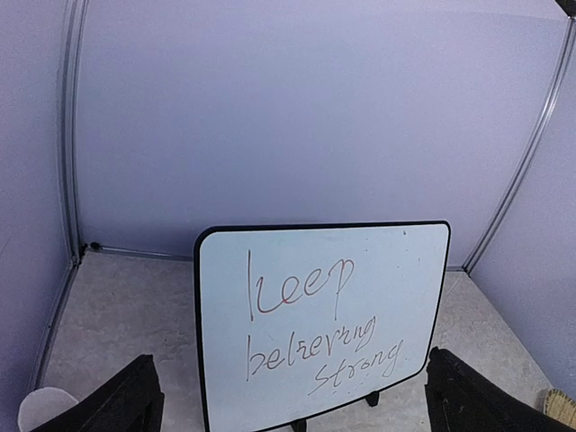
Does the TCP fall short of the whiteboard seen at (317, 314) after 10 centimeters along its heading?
yes
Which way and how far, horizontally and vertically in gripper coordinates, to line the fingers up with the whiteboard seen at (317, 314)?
It's 3.6 centimeters right and 19.7 centimeters down.
